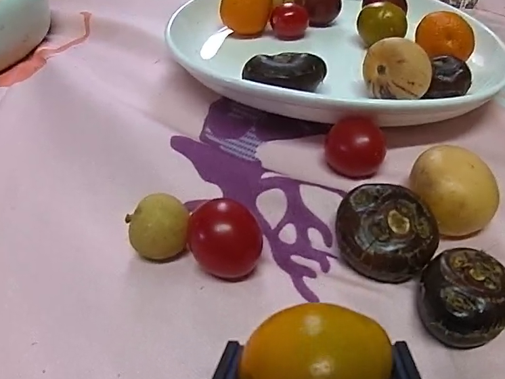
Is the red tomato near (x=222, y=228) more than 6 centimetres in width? no
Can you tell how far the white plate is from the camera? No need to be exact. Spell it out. twenty-eight centimetres
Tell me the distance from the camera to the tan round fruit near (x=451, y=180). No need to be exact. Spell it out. eighteen centimetres
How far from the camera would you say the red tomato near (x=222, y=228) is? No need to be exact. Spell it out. sixteen centimetres
